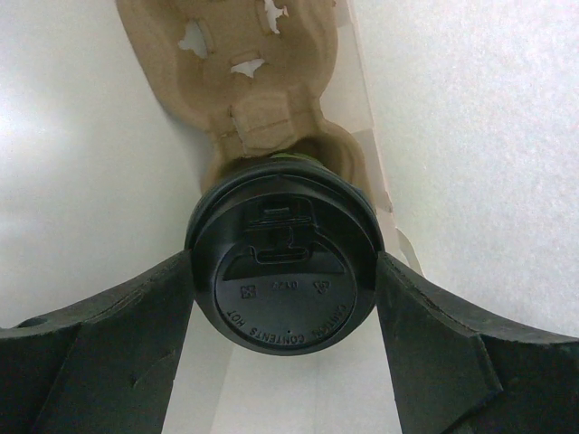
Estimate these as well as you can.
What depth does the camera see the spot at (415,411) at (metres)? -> 0.094 m
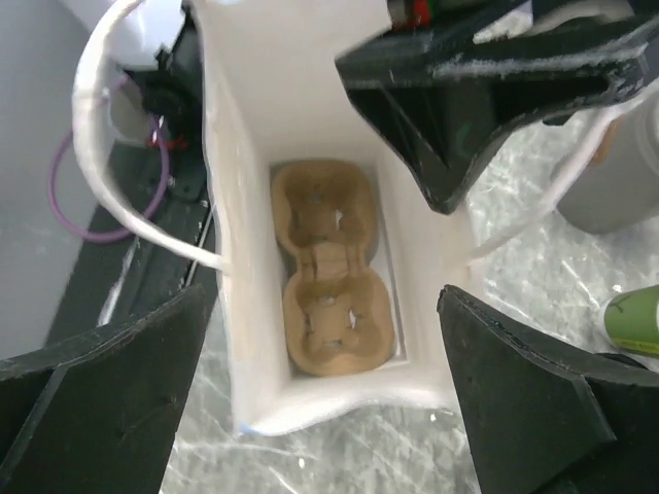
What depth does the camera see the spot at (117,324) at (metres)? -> 0.104 m
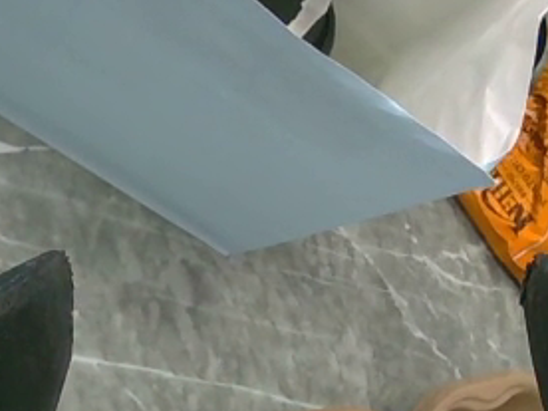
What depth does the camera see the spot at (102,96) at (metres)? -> 0.323 m
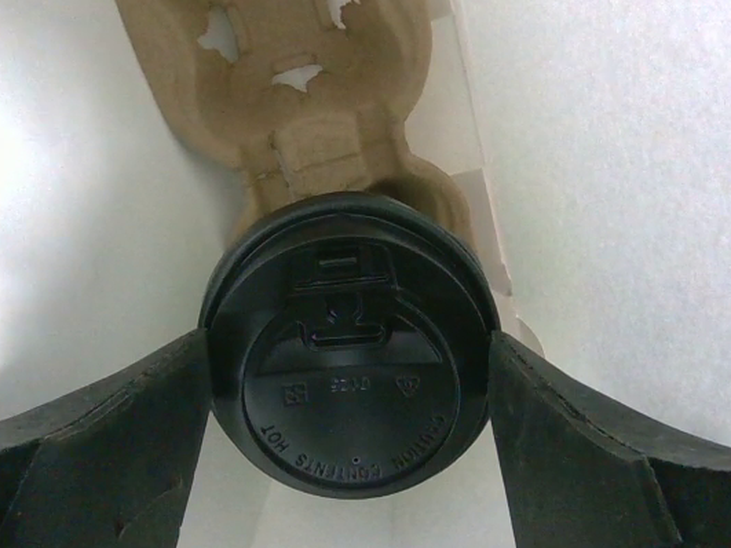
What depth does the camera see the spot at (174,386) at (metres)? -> 0.119 m
